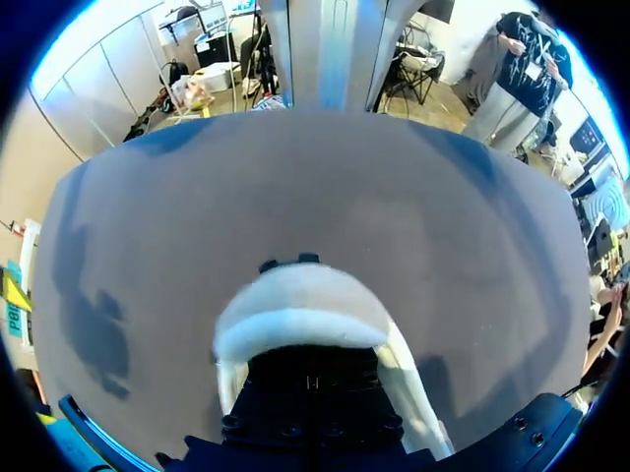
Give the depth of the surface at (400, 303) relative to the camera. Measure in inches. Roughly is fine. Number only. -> 6
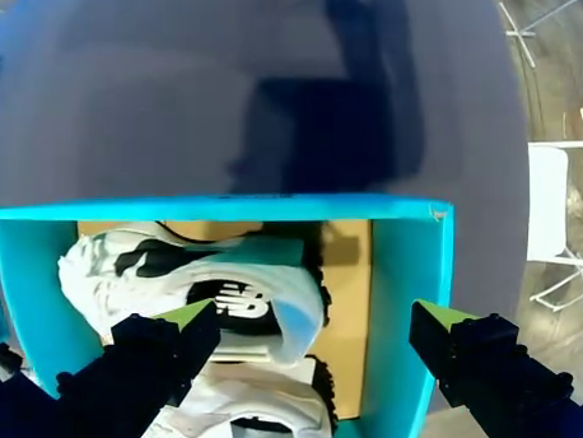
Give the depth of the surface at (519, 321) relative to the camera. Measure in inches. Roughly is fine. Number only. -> 43
